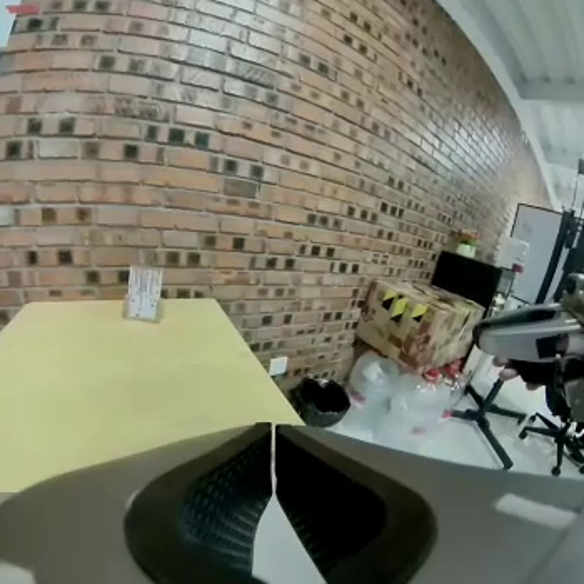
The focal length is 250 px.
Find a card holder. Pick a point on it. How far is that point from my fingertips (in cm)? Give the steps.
Where the fingertips would meet: pixel (286, 422), depth ~ 11.0 cm
Card holder: pixel (144, 292), depth ~ 62.4 cm
Ahead = object depth - fingertip depth = 62.4 - 11.0 = 51.4 cm
Right of the fingertips ~ -33.6 cm
Down from the fingertips ~ -9.0 cm
Total distance = sqrt(ahead**2 + right**2 + down**2) = sqrt(51.4**2 + (-33.6)**2 + (-9.0)**2) = 62.1 cm
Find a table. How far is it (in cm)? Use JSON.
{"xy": [82, 387], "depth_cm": 37.8}
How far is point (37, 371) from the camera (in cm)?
37.8
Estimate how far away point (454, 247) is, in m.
1.49
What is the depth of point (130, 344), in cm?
53.1
